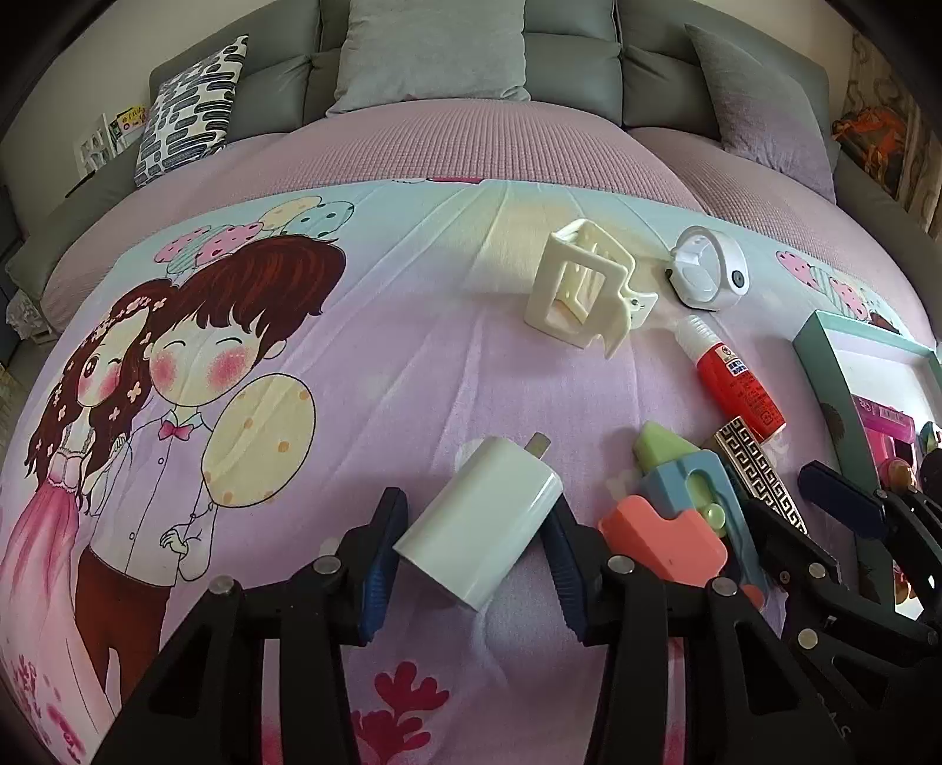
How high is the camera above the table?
The camera is at 12.4 cm.

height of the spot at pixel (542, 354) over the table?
It's 0.0 cm up.

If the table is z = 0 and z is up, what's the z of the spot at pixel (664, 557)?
Its height is 1.7 cm.

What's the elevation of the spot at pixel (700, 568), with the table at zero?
It's 1.7 cm up.

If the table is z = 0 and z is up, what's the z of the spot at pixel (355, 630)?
It's 4.5 cm up.

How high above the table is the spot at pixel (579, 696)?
Its height is 0.0 cm.

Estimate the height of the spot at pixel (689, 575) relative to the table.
Its height is 1.7 cm.

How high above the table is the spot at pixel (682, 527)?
It's 1.6 cm up.

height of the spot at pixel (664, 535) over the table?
Its height is 1.6 cm.

